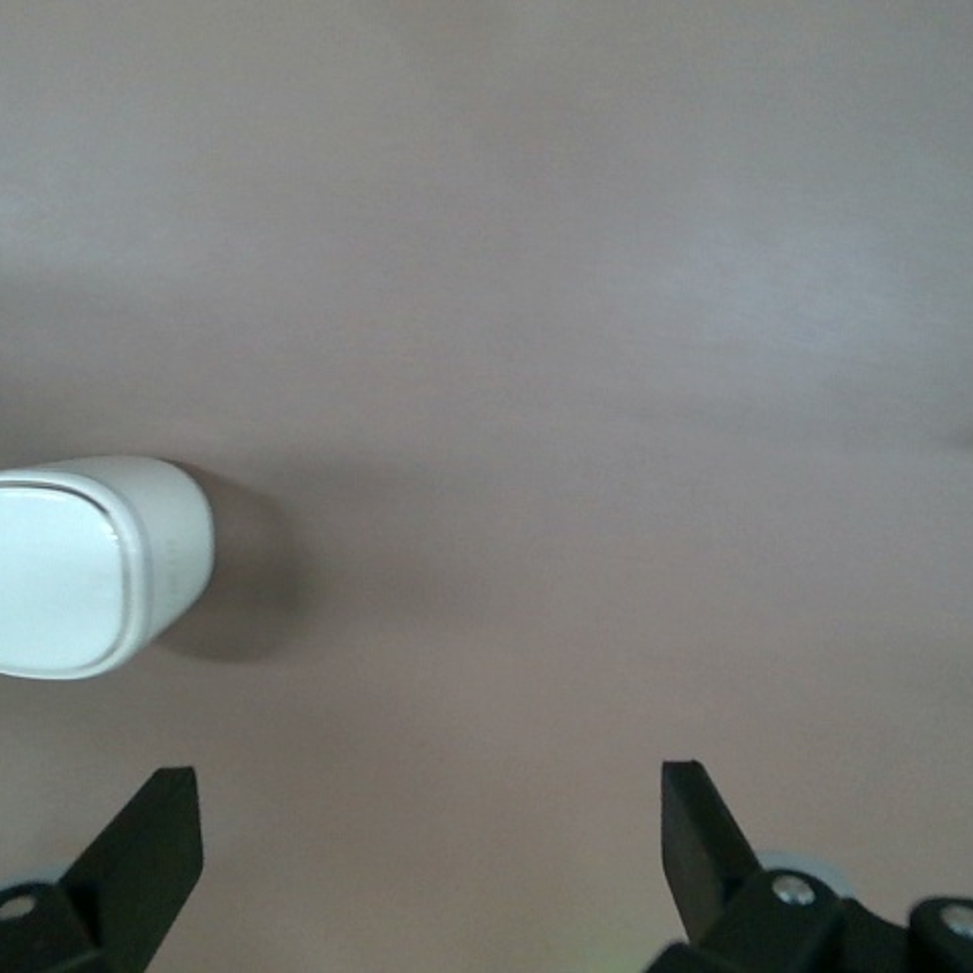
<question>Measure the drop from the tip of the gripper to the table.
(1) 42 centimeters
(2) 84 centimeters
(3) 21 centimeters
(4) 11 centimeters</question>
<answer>1</answer>
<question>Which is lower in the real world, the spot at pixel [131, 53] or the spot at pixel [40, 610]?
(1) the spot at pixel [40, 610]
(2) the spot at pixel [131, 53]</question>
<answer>2</answer>
